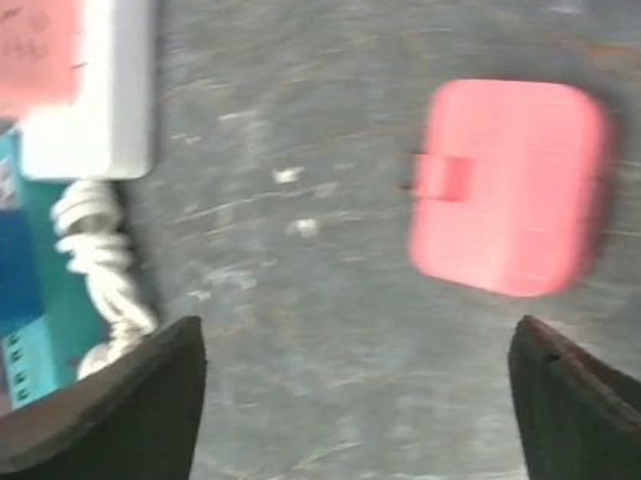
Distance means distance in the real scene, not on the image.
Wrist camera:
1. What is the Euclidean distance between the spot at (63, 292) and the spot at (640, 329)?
28.3 cm
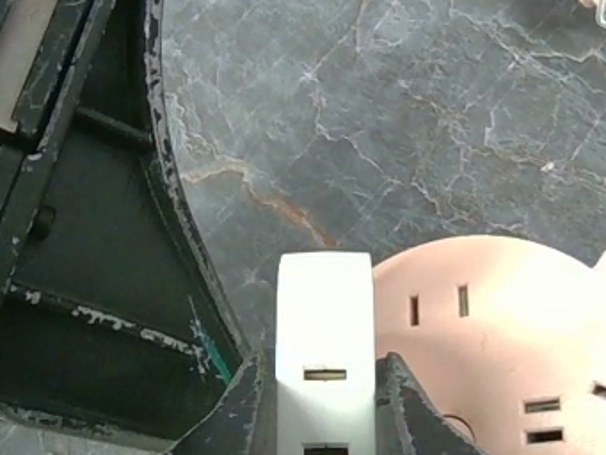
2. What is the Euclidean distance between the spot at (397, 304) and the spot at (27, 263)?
8.2 cm
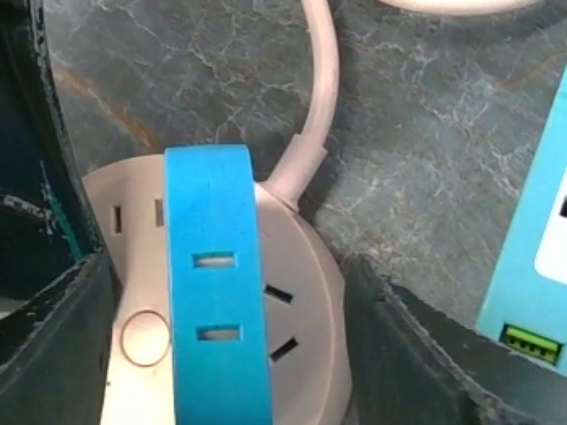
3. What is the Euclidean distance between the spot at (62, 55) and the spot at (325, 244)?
11.8 cm
